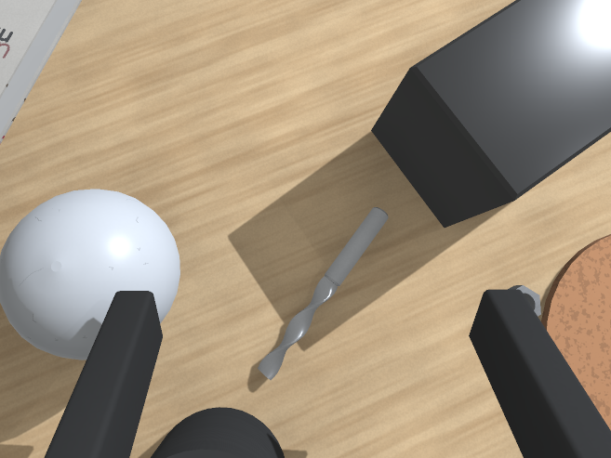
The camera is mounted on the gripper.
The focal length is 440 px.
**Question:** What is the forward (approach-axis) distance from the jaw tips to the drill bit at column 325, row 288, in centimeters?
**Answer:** The axial distance from the jaws to the drill bit at column 325, row 288 is 4.0 cm.

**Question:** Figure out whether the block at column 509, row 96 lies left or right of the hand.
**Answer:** Measured against the claw, the block at column 509, row 96 lies right.

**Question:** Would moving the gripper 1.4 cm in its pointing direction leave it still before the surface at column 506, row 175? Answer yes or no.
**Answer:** Yes

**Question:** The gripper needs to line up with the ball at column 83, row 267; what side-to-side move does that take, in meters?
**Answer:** Taken left-right from the claw, the ball at column 83, row 267 is located 0.066 m left.

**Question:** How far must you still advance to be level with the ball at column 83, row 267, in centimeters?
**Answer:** The forward distance from the fingertips along the gripper's axis to the ball at column 83, row 267 is 0.7 cm.

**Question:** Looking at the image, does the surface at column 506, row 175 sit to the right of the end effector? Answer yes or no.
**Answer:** Yes

